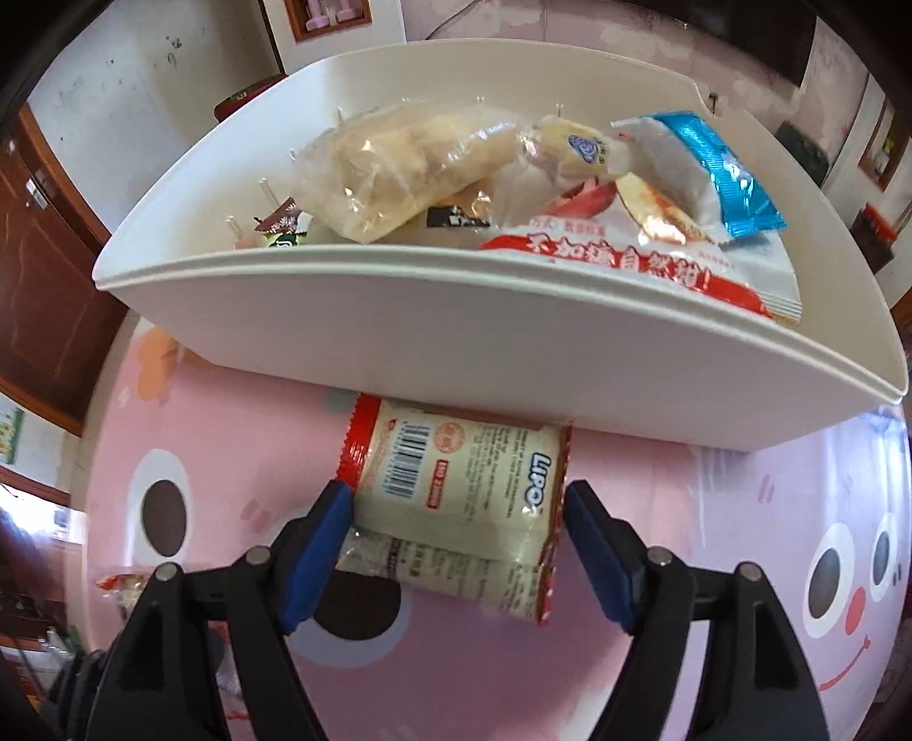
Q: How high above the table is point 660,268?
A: about 6.3 centimetres
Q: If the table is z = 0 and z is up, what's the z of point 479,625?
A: about 0.0 centimetres
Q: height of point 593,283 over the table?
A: about 8.6 centimetres
